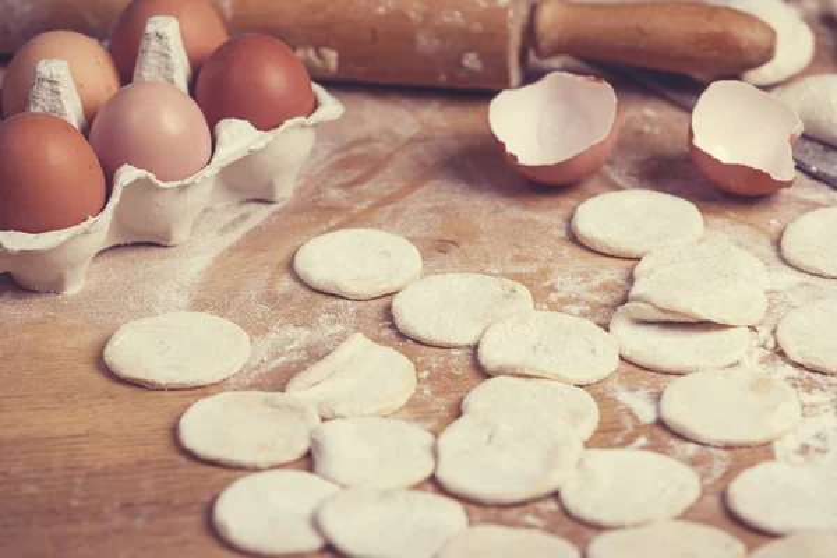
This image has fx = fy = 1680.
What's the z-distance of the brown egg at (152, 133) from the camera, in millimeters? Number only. 609
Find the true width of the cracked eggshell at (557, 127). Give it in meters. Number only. 0.05
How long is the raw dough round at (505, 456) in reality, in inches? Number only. 2
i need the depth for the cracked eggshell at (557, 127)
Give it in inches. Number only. 27
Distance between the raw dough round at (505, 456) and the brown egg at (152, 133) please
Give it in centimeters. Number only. 18
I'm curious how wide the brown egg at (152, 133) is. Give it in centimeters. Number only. 4
